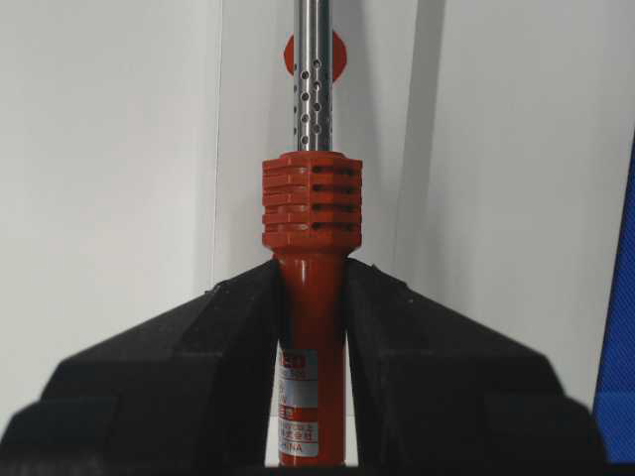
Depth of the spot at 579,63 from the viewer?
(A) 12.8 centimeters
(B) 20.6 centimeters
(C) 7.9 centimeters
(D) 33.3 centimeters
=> B
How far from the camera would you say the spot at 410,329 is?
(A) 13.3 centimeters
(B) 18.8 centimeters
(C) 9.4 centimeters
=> C
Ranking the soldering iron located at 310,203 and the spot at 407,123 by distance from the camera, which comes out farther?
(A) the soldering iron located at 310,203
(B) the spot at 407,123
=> B
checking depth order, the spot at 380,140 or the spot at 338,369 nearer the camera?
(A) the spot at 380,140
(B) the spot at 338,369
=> B
